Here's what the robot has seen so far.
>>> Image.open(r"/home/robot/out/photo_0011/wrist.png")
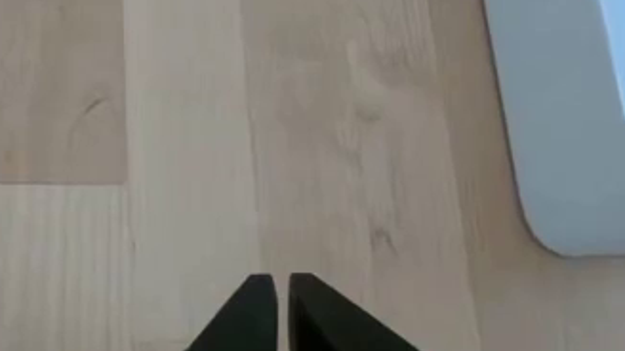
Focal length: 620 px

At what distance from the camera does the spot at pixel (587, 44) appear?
The depth is 25.7 centimeters.
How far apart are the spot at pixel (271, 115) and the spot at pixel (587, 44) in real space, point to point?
The distance is about 12.5 centimeters.
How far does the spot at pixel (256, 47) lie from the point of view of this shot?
About 23.6 centimeters from the camera.
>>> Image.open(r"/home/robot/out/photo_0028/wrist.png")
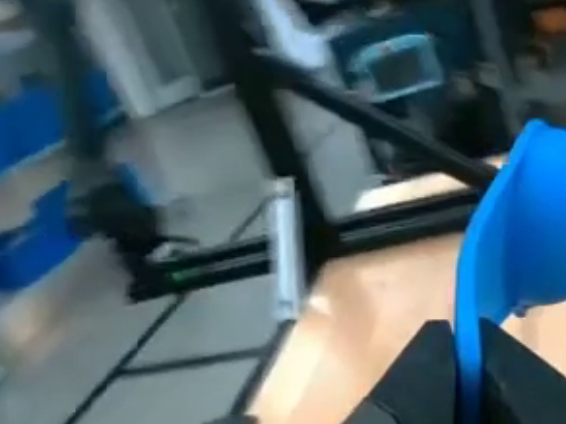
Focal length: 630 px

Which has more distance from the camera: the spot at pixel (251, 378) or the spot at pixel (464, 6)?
The spot at pixel (464, 6) is the more distant one.
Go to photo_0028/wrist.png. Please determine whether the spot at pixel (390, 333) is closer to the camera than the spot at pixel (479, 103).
Yes
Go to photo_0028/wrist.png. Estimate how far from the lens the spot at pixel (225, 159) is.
It's about 508.9 centimeters away.
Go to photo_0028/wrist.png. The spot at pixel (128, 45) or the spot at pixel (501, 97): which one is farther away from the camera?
The spot at pixel (128, 45) is further.
